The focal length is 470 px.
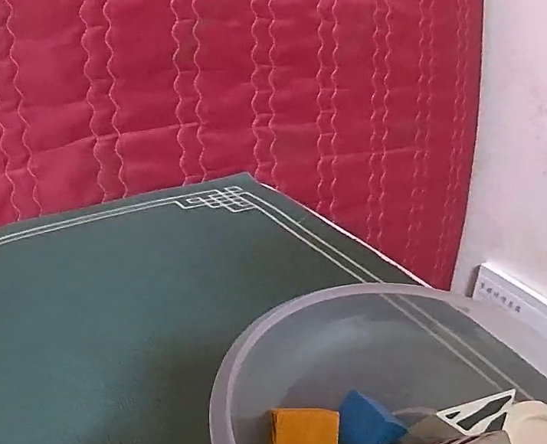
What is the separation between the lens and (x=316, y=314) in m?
0.283

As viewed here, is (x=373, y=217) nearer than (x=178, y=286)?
No

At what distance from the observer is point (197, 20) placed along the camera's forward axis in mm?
504

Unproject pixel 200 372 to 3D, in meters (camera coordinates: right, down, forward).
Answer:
(-0.043, 0.089, 0.268)

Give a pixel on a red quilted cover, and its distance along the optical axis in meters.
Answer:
(51, 28), 0.419 meters

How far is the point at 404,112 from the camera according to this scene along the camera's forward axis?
2.348 feet

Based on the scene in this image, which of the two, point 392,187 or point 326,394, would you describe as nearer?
point 326,394

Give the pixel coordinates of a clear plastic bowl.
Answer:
[243, 350]

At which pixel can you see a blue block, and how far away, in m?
[367,424], 0.217 m

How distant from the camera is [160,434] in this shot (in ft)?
0.728

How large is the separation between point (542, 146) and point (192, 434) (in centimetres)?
79.6

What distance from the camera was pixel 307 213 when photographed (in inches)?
19.68

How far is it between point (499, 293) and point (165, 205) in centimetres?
69.8

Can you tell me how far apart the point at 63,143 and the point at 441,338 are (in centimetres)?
40.7

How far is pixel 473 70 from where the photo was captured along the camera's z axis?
780 mm

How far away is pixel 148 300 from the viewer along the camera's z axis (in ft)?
1.099

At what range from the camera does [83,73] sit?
456mm

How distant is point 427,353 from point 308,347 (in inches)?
3.40

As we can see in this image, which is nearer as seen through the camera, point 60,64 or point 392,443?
point 392,443

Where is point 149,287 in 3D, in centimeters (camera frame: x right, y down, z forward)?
(-9.5, 4.9, 35.2)
